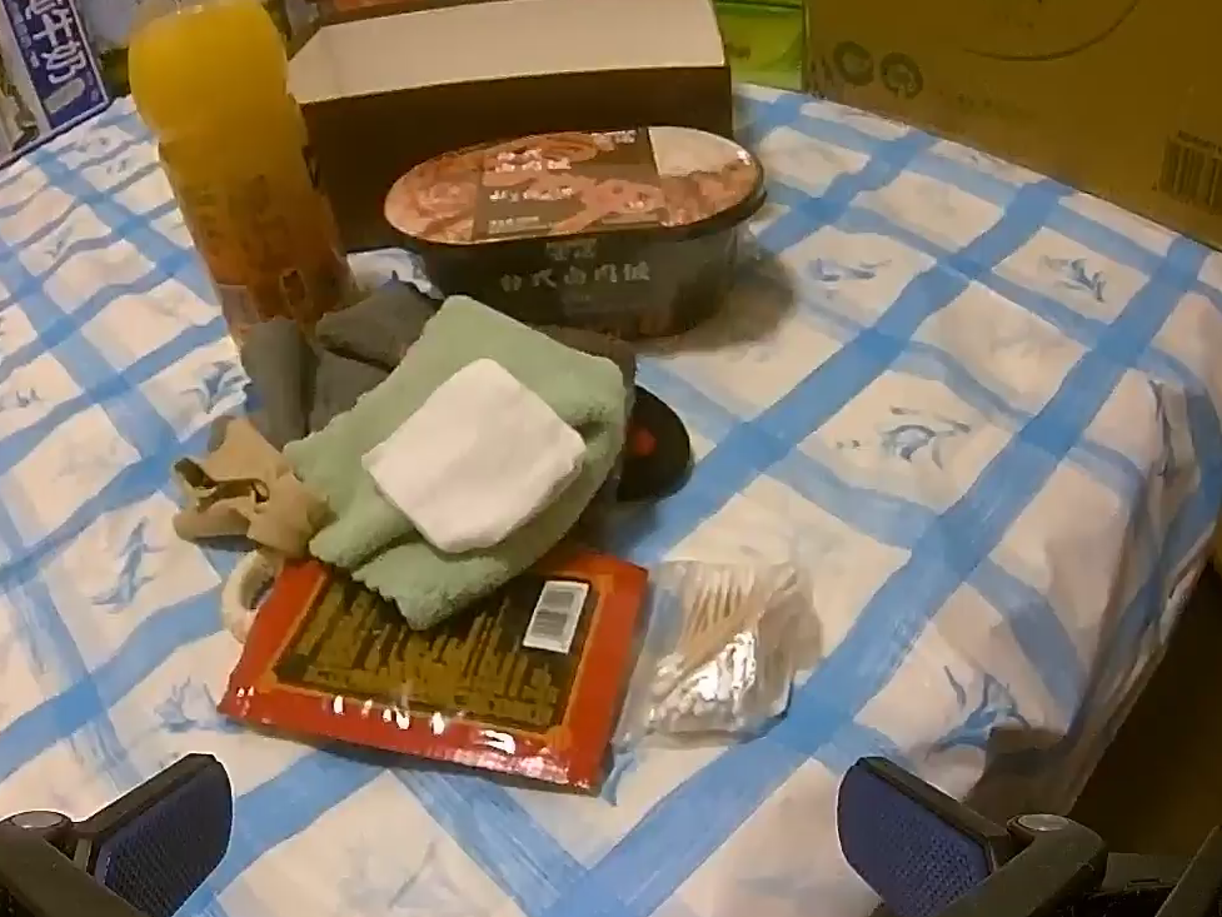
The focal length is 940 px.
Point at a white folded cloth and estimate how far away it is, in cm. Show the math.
Pixel: (475, 454)
Edge pixels: (411, 521), (543, 400)
Size in the image = sqrt((543 - 411)^2 + (521 - 400)^2) = 179 px
True size ≈ 7.3 cm
Depth = focal length * true size / size in the image = 940 * 7.3 / 179 = 38.3 cm
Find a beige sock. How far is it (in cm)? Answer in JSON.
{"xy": [222, 496], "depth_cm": 43.6}
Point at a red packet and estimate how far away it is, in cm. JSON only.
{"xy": [438, 664], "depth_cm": 36.7}
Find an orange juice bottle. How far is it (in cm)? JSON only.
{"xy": [238, 177], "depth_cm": 46.8}
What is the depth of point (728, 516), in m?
0.426
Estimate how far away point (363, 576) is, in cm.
39.4
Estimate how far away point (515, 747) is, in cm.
34.0
